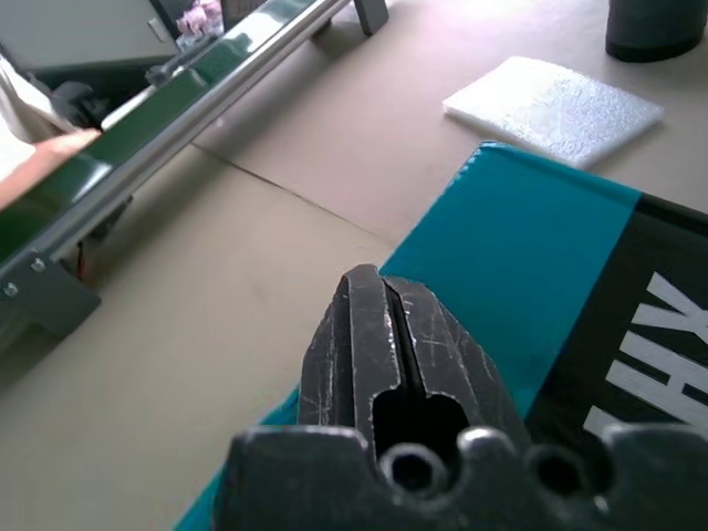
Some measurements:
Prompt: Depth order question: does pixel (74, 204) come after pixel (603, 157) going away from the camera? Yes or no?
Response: yes

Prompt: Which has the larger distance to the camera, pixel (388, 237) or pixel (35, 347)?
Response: pixel (35, 347)

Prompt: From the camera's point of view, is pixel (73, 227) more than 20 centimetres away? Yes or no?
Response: yes

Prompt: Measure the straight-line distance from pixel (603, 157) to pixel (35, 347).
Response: 40.0 centimetres

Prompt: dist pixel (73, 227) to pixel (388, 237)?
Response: 20.9 centimetres

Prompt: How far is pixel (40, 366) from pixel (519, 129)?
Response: 36.2 centimetres

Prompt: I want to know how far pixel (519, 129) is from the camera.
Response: 27.9 centimetres

